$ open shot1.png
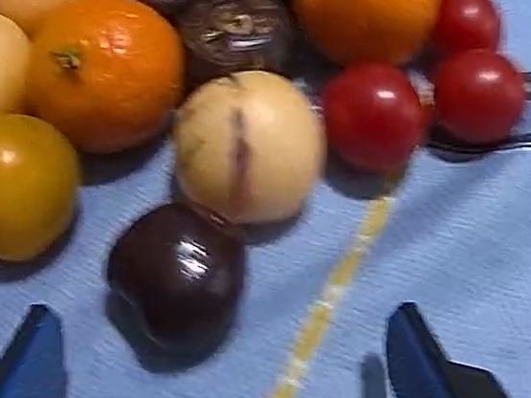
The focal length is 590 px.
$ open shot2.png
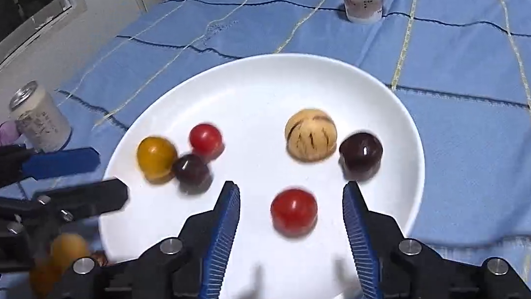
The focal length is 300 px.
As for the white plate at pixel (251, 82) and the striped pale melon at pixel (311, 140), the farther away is the white plate.
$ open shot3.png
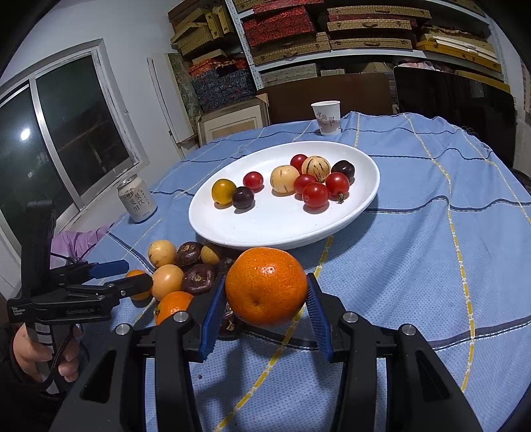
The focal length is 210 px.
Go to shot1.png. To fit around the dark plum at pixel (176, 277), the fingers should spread 3.1 centimetres.
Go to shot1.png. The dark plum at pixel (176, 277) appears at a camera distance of 12.3 centimetres.
